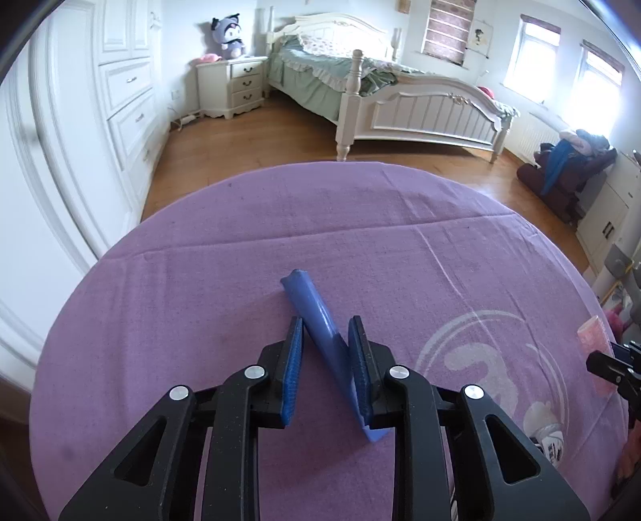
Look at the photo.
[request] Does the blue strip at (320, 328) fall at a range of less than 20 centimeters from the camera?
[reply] yes
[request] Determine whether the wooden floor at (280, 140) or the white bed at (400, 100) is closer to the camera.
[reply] the white bed
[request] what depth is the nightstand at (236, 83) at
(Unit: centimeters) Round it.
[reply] 170 centimeters
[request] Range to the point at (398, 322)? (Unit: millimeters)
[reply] 137 millimeters
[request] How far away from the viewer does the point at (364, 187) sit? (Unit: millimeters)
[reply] 210 millimeters
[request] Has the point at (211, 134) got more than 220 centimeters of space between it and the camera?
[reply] no
